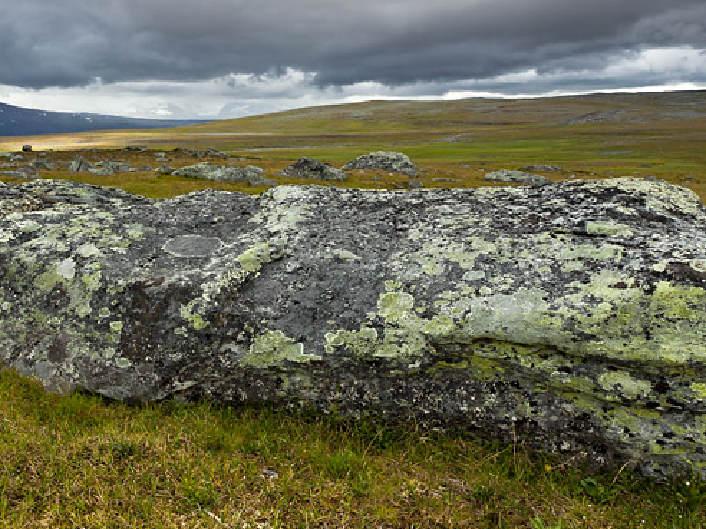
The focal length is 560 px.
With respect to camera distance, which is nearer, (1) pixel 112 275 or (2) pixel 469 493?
(2) pixel 469 493

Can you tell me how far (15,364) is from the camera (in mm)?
8607

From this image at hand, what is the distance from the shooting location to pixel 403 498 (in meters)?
7.18

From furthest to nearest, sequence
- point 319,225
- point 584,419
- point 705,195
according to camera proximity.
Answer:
point 705,195 → point 319,225 → point 584,419

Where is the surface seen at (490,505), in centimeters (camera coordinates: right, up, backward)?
(144, -277, -737)

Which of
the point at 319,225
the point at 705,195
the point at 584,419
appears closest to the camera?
the point at 584,419

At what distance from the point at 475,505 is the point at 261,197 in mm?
7077

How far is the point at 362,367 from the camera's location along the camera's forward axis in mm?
8363

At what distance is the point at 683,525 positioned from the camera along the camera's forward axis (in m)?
7.53

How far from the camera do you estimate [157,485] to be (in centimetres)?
665

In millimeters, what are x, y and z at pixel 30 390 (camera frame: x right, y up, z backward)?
(-5159, -2071, -8174)

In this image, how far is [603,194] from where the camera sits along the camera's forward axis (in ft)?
34.8

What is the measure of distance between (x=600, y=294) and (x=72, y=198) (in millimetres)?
20103

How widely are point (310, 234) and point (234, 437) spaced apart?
384cm

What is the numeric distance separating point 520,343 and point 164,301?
526 cm

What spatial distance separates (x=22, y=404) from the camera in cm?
775

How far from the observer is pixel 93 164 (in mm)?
69486

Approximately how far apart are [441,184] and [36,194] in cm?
5933

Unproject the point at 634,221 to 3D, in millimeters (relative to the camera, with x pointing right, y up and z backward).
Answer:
(4036, 713, -9677)

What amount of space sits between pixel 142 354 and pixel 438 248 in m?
5.05

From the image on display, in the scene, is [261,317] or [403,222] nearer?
[261,317]

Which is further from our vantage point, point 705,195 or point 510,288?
point 705,195

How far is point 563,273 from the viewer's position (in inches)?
348
